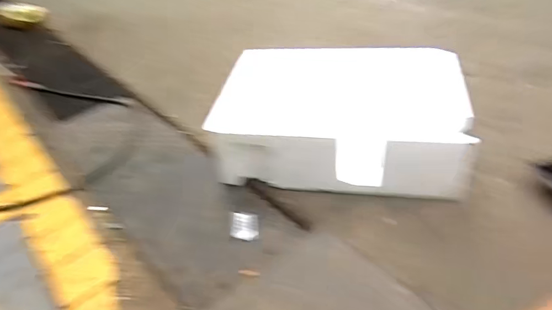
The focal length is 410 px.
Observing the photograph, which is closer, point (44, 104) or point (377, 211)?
point (377, 211)

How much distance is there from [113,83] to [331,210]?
156.7 cm

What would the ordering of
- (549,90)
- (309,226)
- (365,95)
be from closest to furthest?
(309,226)
(365,95)
(549,90)

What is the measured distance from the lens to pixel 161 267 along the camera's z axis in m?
1.147

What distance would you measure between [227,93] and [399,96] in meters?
0.558

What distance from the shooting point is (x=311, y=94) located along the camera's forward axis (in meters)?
1.374

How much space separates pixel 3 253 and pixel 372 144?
1.180m

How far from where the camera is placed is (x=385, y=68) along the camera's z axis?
1.450 m

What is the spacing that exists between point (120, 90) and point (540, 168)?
1.947m

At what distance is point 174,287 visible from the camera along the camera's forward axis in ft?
3.733

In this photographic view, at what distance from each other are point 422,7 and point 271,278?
6.677ft

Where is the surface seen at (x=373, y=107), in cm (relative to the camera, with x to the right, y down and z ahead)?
(30.6, -14.8, 128.7)

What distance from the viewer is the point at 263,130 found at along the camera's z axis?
1.196 meters

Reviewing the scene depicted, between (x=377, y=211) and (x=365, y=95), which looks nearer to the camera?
(x=377, y=211)

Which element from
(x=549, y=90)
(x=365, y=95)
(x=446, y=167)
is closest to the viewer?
(x=446, y=167)

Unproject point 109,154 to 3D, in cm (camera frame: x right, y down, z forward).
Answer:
(-61.0, -0.1, 150.8)

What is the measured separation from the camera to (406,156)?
3.625 feet

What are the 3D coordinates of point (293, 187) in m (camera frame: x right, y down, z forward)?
(0.053, 0.098, 1.247)

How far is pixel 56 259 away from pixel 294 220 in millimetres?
674

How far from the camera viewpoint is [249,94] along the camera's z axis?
1365 millimetres

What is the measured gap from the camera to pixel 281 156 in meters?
1.249

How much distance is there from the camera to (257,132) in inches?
46.85

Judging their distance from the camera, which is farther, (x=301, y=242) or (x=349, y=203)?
(x=349, y=203)
